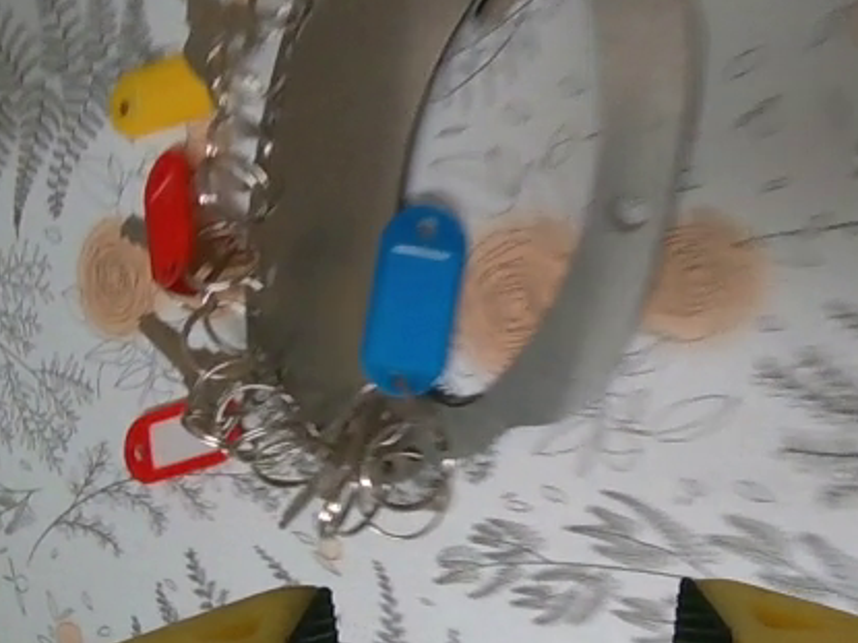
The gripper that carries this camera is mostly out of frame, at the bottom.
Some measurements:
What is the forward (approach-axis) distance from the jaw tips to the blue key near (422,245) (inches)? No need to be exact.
5 in
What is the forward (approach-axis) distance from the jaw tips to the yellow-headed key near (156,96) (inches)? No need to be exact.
7 in
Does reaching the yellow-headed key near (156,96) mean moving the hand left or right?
Left
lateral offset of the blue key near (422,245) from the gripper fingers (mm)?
Left 19 mm
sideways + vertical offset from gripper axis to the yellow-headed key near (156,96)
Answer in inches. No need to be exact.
Left 4 in / up 1 in
